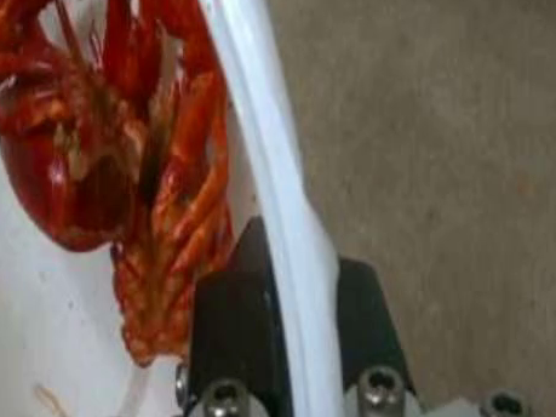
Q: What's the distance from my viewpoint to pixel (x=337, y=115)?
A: 753 mm
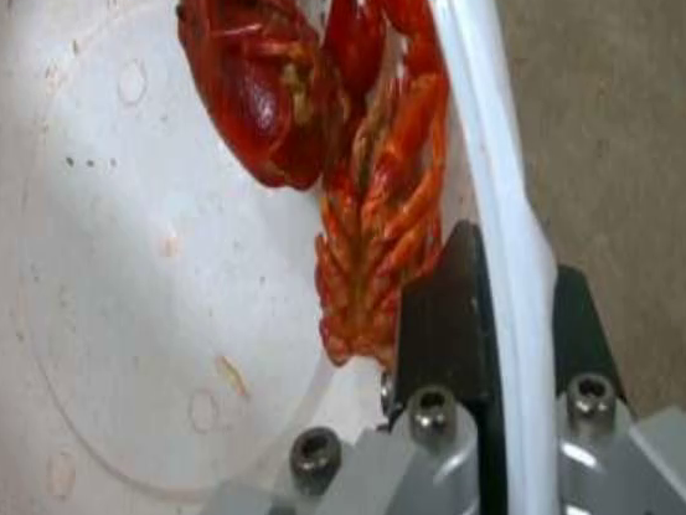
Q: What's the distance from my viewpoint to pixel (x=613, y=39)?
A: 636 mm
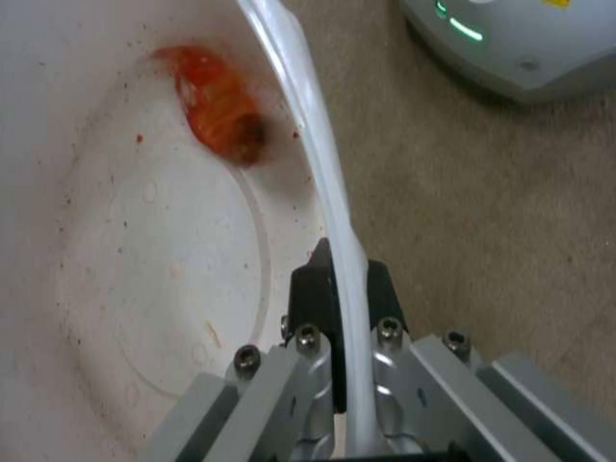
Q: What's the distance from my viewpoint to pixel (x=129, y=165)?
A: 188 mm
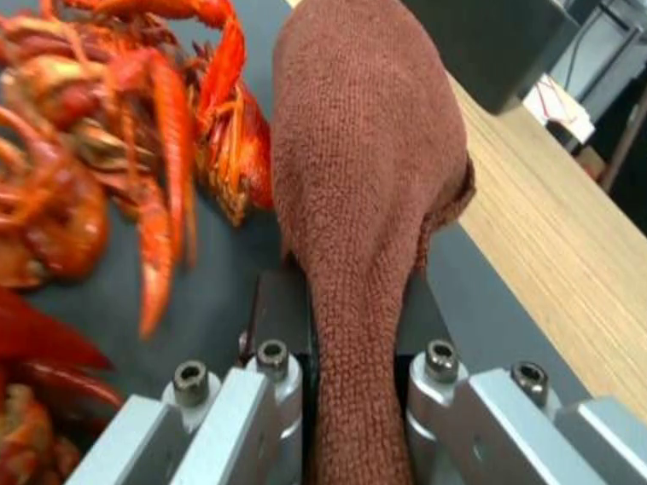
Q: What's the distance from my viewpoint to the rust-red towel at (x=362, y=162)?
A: 114 mm
